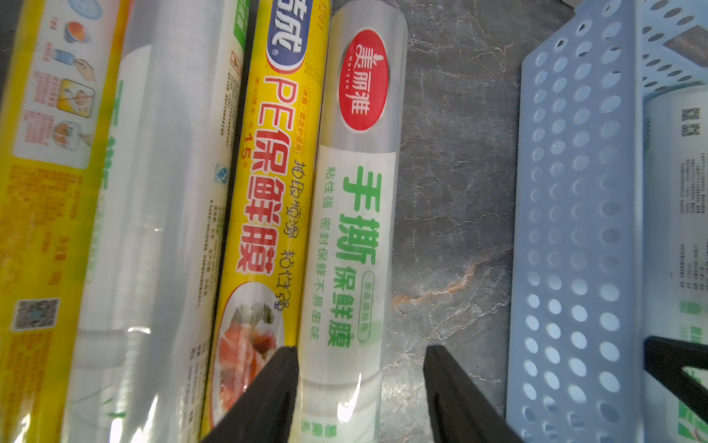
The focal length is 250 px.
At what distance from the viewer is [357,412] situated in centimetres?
11.7

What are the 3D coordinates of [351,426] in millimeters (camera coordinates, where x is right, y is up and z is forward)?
(-2, -91, 116)

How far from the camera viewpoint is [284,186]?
121mm

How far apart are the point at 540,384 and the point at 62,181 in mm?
279

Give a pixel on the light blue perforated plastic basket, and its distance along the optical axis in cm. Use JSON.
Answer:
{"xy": [575, 230], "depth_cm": 15.7}

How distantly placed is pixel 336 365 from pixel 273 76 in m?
0.134

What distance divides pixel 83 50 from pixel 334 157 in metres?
0.112

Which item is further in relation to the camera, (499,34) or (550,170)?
(499,34)

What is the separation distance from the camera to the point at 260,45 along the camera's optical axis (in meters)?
0.126

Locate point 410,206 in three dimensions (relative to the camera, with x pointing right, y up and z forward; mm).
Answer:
(40, 8, 182)

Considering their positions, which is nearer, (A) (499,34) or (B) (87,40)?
(B) (87,40)

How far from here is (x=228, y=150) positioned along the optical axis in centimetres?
12.7

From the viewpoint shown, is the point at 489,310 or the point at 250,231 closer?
the point at 250,231

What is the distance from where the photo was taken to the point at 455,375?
0.236 feet

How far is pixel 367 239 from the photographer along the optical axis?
123 mm

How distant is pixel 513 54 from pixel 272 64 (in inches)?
8.33

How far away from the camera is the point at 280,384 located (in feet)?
0.238

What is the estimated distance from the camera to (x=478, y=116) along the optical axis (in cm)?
20.3
